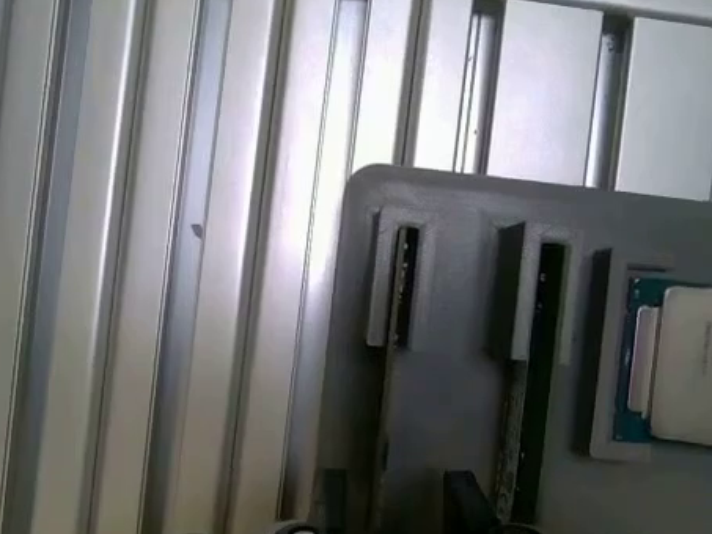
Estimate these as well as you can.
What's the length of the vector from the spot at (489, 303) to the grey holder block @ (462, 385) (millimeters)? Around 25 mm.
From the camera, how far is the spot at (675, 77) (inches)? Approximately 7.5 in.
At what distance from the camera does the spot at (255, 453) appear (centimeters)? The spot at (255, 453) sits about 18.1 cm away.
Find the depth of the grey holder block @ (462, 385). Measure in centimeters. Roughly 17.6 cm from the viewpoint.
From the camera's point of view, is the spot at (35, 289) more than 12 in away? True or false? False.
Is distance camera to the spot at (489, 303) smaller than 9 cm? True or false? False.
